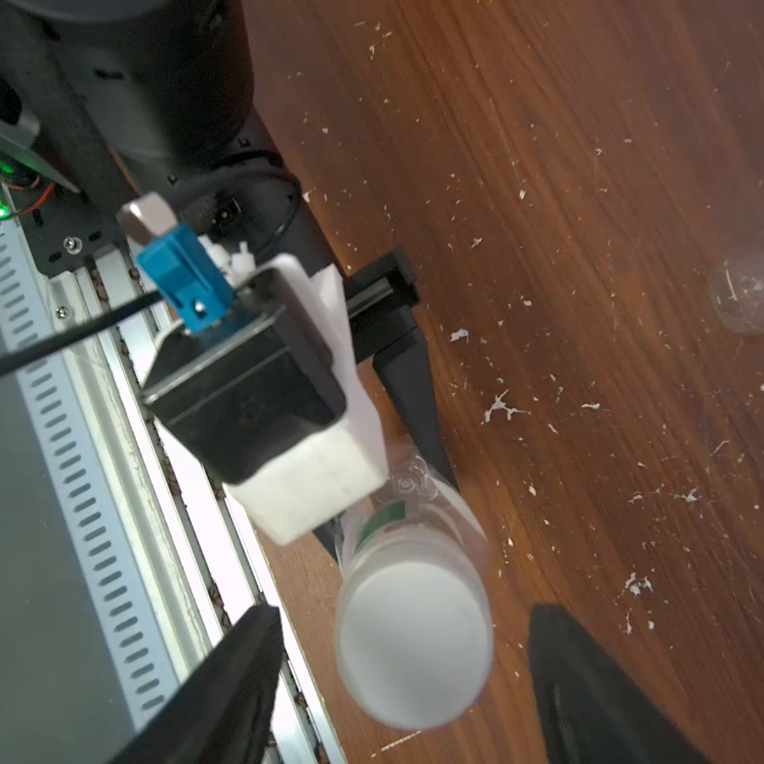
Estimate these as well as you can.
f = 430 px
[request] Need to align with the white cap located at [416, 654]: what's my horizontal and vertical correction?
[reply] 0.3 in right, 0.4 in down.
